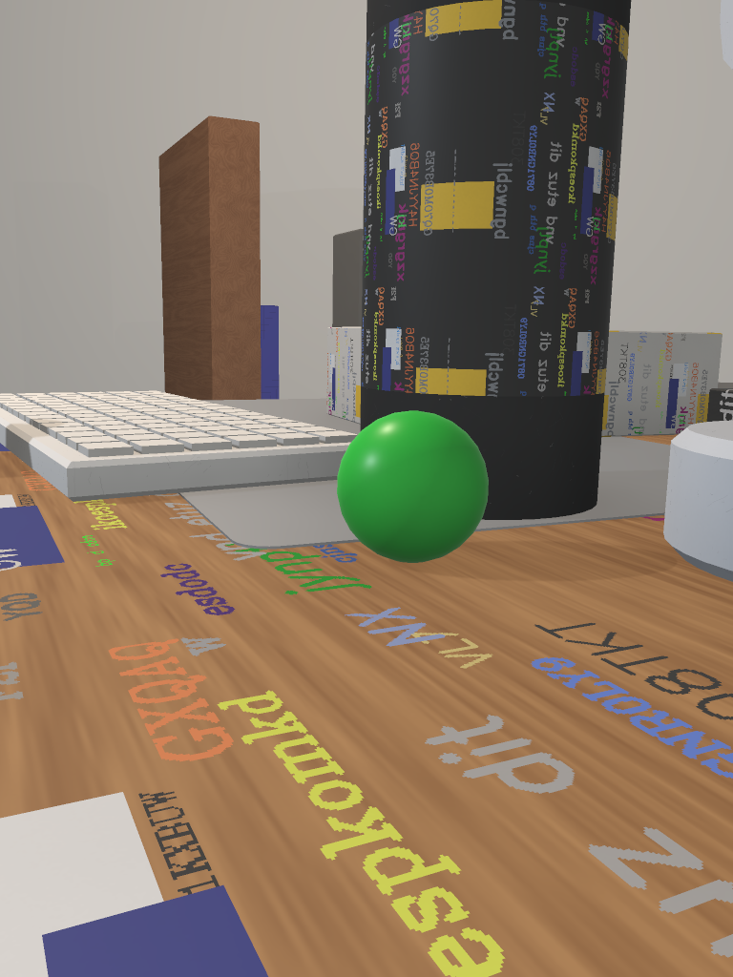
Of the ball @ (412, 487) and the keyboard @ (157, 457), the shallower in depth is the ball.
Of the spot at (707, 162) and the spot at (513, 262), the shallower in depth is the spot at (513, 262).
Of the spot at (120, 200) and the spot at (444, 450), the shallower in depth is the spot at (444, 450).
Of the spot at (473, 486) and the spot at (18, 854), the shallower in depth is the spot at (18, 854).
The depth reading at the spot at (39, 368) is 4.270 metres.
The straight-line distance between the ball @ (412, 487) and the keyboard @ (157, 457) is 0.133 metres.
